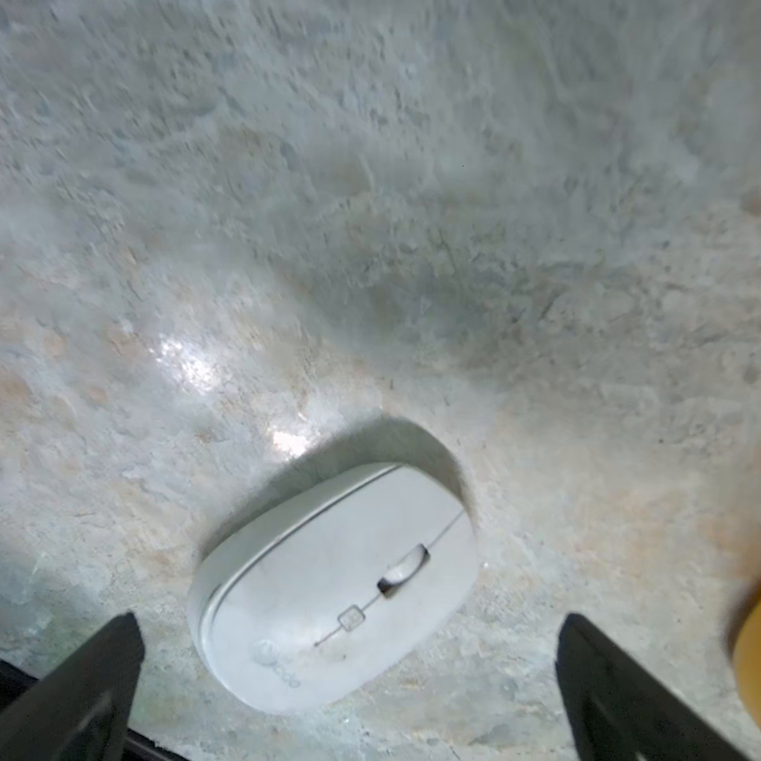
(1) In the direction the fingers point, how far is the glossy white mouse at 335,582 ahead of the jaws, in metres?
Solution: 0.022
